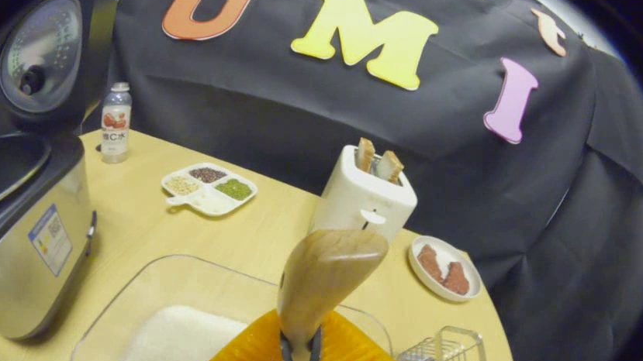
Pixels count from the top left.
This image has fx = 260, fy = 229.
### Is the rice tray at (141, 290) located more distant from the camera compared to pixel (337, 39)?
No

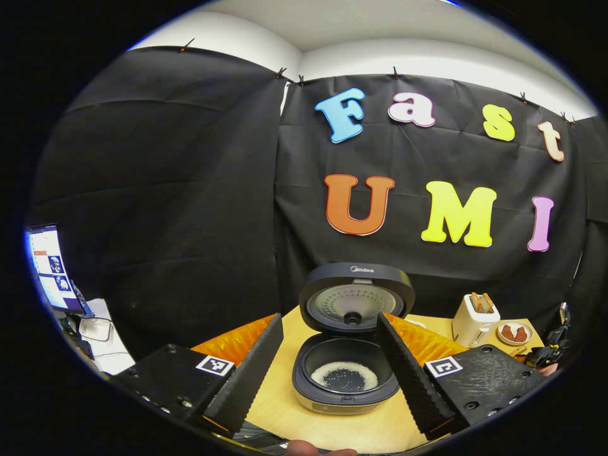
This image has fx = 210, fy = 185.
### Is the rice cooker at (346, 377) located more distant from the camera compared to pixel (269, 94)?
No

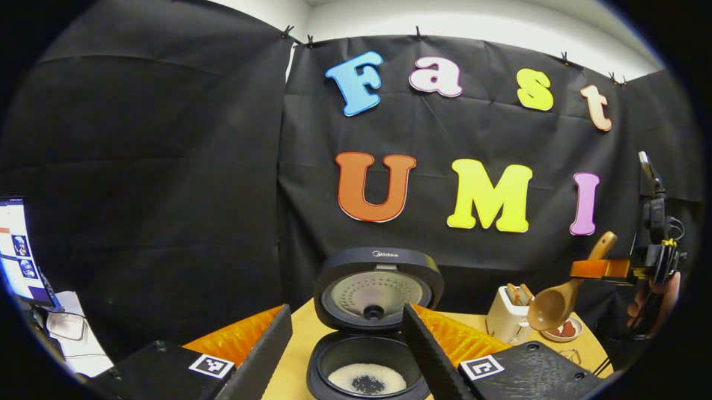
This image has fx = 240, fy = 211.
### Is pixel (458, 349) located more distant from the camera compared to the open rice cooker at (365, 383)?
No

